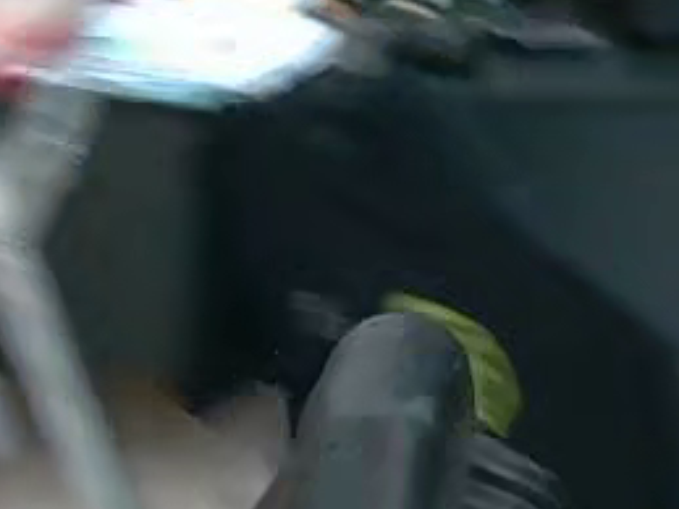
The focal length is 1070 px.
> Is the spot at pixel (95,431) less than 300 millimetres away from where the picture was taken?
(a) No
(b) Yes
(a)
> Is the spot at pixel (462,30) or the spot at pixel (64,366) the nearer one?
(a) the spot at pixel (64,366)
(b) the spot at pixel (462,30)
(a)
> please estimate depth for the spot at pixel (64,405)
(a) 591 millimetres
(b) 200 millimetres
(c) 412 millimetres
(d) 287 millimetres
(a)
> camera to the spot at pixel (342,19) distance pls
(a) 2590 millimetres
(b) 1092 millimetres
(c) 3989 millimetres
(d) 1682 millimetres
(b)
